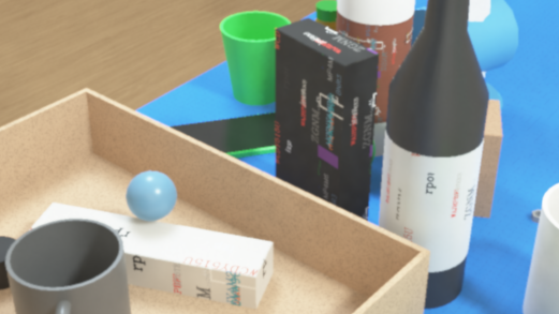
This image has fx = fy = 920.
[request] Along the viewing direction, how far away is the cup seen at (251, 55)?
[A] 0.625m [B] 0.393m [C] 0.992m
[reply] [C] 0.992m
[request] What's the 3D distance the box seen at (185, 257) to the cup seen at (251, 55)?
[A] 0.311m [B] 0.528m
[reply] [A] 0.311m
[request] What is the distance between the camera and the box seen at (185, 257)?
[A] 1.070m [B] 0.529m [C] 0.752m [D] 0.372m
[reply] [C] 0.752m
